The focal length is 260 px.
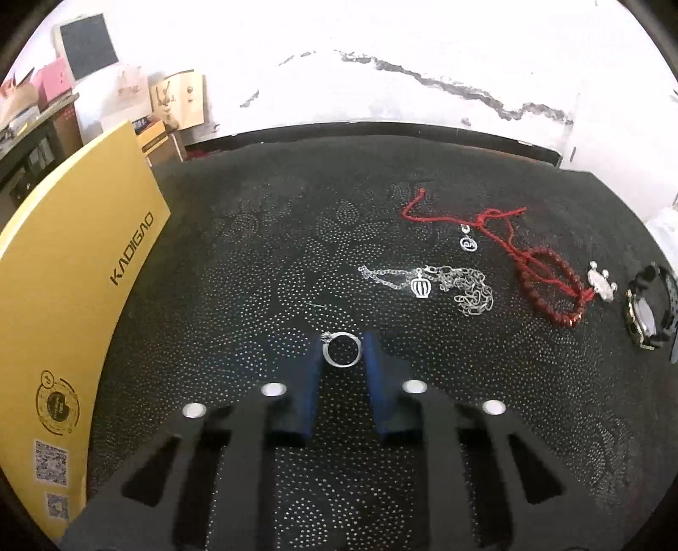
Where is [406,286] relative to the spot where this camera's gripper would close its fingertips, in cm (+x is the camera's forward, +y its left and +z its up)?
(2.2, -4.0, 2.8)

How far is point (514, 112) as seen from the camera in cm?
104.5

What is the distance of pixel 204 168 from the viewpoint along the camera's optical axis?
281 mm

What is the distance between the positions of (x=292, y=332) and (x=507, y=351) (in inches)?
4.79

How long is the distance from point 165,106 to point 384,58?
3.951 ft

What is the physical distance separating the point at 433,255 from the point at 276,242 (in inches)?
4.30

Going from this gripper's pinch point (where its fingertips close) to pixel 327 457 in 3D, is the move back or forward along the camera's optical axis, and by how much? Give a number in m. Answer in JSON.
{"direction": "back", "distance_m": 0.035}

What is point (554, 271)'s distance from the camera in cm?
15.0

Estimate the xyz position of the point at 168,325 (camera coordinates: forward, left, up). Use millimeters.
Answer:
(142, 113, -33)

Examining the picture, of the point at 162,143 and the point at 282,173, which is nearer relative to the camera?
the point at 282,173

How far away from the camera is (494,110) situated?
1.072 metres

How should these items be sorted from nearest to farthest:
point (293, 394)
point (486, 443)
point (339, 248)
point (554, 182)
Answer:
point (486, 443)
point (293, 394)
point (339, 248)
point (554, 182)

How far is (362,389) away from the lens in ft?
0.382

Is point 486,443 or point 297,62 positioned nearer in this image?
point 486,443

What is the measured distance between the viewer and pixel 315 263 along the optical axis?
0.167m

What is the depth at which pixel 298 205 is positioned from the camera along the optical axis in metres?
0.208

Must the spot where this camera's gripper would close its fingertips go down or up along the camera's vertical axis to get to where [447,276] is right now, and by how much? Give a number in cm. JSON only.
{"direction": "up", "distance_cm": 3.3}

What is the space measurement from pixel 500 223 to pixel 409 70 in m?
1.305

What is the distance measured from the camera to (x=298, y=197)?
0.216 metres

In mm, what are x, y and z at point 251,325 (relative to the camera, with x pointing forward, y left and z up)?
(141, 51, -29)

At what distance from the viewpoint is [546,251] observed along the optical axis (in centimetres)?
15.8

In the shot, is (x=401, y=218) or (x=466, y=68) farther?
(x=466, y=68)

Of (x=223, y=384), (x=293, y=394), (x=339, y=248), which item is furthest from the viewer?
(x=339, y=248)

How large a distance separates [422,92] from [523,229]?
1319 mm

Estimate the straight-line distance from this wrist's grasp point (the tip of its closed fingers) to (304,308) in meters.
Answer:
0.030

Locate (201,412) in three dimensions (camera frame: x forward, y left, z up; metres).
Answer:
(0.064, 0.043, -0.043)

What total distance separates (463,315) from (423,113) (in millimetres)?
1430
